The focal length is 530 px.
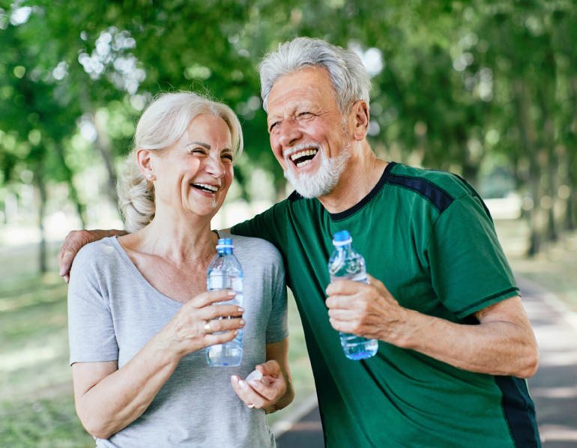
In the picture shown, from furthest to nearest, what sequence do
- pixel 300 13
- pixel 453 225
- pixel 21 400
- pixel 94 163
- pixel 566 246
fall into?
pixel 94 163, pixel 566 246, pixel 300 13, pixel 21 400, pixel 453 225

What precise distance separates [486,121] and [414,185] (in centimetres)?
2102

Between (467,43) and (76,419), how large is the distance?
57.4 feet

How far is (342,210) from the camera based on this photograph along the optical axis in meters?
2.77

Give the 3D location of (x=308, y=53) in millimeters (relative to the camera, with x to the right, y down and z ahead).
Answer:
(106, -910, 2842)

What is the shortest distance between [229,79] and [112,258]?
6.76 metres

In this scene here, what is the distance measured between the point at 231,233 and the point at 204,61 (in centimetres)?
524

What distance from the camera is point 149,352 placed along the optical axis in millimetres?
2174

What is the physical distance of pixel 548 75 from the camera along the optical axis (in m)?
17.8

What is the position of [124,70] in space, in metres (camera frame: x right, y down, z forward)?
(-2.51, -2.35, 8.13)

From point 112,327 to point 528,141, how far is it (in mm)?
19553

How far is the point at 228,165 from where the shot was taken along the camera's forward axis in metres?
2.87

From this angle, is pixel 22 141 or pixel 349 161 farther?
pixel 22 141

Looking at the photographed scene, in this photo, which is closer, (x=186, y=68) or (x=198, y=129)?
(x=198, y=129)

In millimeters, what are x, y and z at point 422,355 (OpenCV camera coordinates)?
(628, 617, 2498)

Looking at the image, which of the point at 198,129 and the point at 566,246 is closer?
the point at 198,129

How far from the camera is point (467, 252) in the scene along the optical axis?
2336 mm

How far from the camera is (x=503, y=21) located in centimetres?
1470

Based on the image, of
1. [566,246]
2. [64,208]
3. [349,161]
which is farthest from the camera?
[64,208]

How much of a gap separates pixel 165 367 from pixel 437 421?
1.28m

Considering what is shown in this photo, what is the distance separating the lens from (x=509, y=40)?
15.3 m

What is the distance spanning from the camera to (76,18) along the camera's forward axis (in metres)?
5.95

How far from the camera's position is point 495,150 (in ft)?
105
